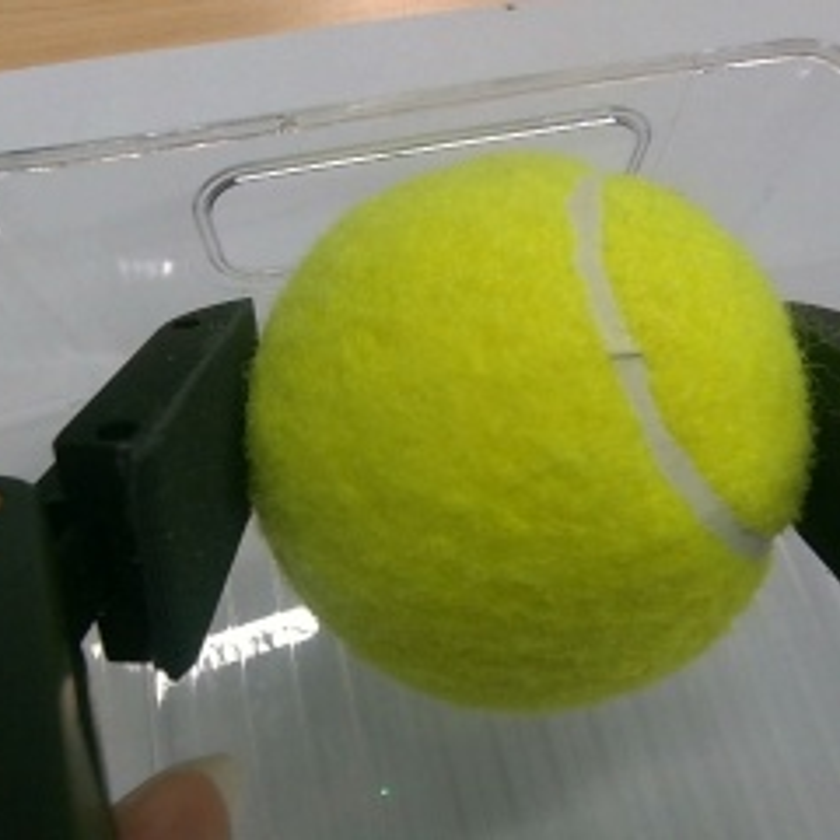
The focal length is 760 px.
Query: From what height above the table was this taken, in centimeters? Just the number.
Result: 16.7
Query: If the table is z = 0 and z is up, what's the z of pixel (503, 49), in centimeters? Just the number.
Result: 0.0
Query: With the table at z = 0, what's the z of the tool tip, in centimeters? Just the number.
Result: 7.2
